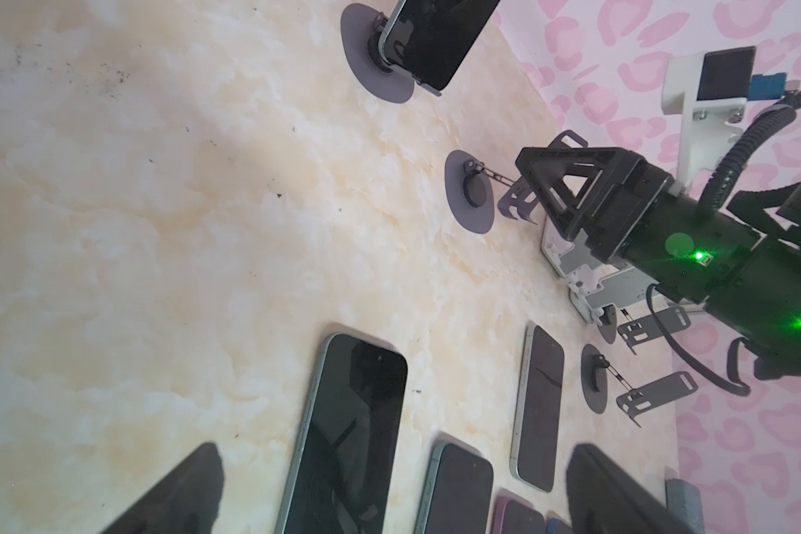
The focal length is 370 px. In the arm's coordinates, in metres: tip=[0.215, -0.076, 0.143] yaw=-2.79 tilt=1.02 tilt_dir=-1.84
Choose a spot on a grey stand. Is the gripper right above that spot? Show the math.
Grey stand: pixel (387, 84)
Where the gripper would land: (214, 417)
Error right in the picture ≈ 0.110 m
Error up in the picture ≈ 0.250 m
Picture right, in the arm's axes = (cos(yaw), sin(yaw)) = (cos(-2.79), sin(-2.79)) = (-0.939, -0.344)
Picture up, in the arm's axes = (-sin(yaw), cos(yaw)) = (0.344, -0.939)
Move = error right * picture right + error up * picture up = 0.110 * (-0.939, -0.344) + 0.250 * (0.344, -0.939) = (-0.017, -0.273) m
New position = tip + move = (0.215, -0.076) + (-0.017, -0.273) = (0.198, -0.349) m
Length of the move = sqrt((-0.017)^2 + (-0.273)^2) = 0.274 m
Lined up (within 0.02 m)? 0.274 >= 0.02, so no
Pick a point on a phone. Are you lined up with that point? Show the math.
Phone: pixel (332, 511)
Where the gripper would land: (214, 417)
Error right in the picture ≈ 0.070 m
Error up in the picture ≈ -0.052 m
Picture right, in the arm's axes = (cos(yaw), sin(yaw)) = (cos(-2.79), sin(-2.79)) = (-0.939, -0.344)
Picture up, in the arm's axes = (-sin(yaw), cos(yaw)) = (0.344, -0.939)
Move = error right * picture right + error up * picture up = 0.070 * (-0.939, -0.344) + (-0.052) * (0.344, -0.939) = (-0.084, 0.025) m
New position = tip + move = (0.215, -0.076) + (-0.084, 0.025) = (0.131, -0.051) m
Length of the move = sqrt((-0.084)^2 + 0.025^2) = 0.088 m
Lined up (within 0.02 m)? 0.088 >= 0.02, so no
